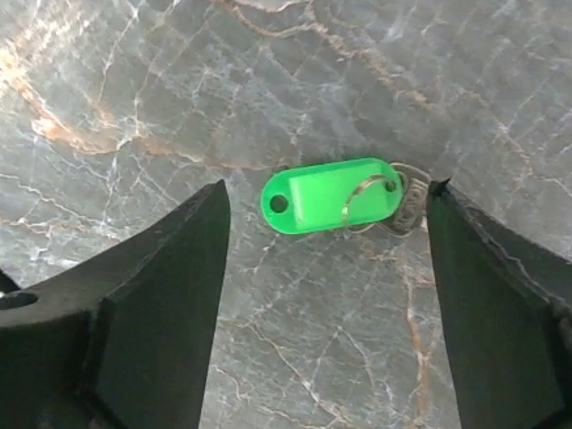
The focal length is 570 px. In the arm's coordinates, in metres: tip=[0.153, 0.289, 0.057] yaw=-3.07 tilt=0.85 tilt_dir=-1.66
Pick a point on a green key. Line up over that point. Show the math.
Green key: pixel (331, 195)
Where the gripper would land: (309, 175)
Error right in the picture ≈ 0.008 m
Error up in the picture ≈ -0.007 m
Picture right, in the arm's axes = (cos(yaw), sin(yaw)) = (cos(-3.07), sin(-3.07)) = (-0.997, -0.072)
Picture up, in the arm's axes = (-sin(yaw), cos(yaw)) = (0.072, -0.997)
Move = error right · picture right + error up · picture up = 0.008 · (-0.997, -0.072) + (-0.007) · (0.072, -0.997) = (-0.008, 0.006) m
Target = tip + move = (0.153, 0.289) + (-0.008, 0.006) = (0.145, 0.295) m
Distance to move = √((-0.008)² + 0.006²) = 0.010 m
Already lined up (within 0.02 m)? 0.010 < 0.02, so yes
